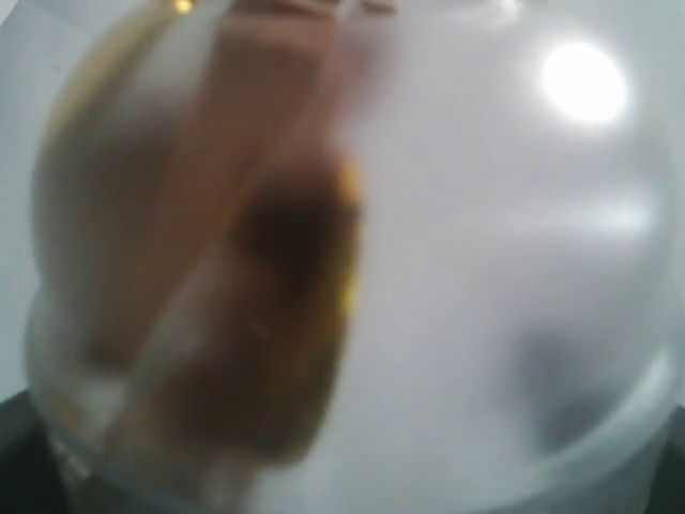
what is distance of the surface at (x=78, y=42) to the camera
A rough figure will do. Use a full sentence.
The depth of the surface at (x=78, y=42) is 15 inches.

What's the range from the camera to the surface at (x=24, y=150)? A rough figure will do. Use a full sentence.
The surface at (x=24, y=150) is at a depth of 15 inches.

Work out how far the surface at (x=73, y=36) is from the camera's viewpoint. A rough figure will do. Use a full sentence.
Looking through the camera, the surface at (x=73, y=36) is about 15 inches away.

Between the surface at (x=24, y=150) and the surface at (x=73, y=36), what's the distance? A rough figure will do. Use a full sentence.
The vector from the surface at (x=24, y=150) to the surface at (x=73, y=36) has a length of 3 inches.

